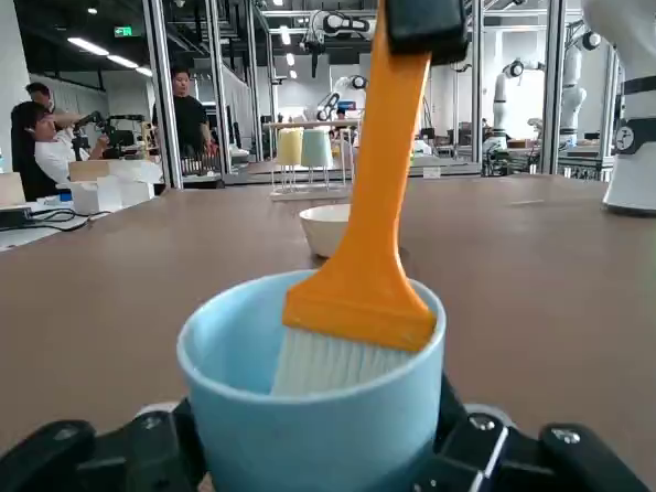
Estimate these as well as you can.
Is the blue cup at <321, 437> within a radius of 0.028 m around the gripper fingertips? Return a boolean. false
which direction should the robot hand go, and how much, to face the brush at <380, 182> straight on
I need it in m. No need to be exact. right by 0.02 m / up by 0.07 m
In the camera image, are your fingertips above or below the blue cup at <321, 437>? above
